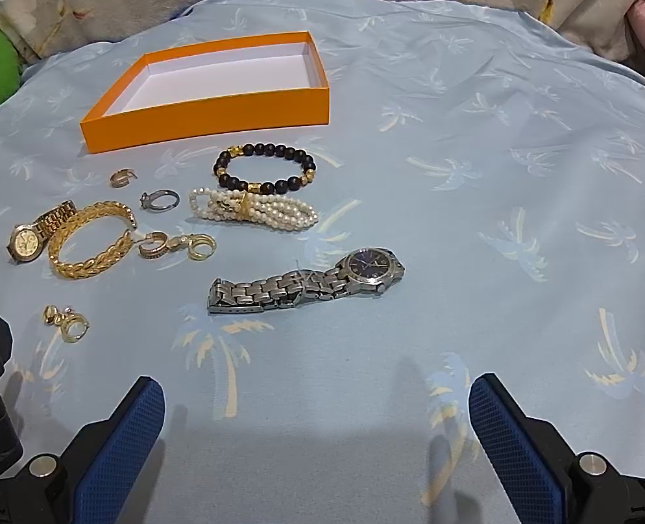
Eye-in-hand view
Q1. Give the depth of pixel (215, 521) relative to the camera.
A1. ~108 millimeters

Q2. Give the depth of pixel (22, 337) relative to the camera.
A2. ~160 millimeters

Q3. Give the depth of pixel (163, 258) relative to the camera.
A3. ~199 millimeters

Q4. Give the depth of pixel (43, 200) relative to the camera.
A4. ~248 millimeters

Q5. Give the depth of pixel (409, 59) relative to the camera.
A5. ~421 millimeters

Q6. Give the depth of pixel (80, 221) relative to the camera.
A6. ~223 millimeters

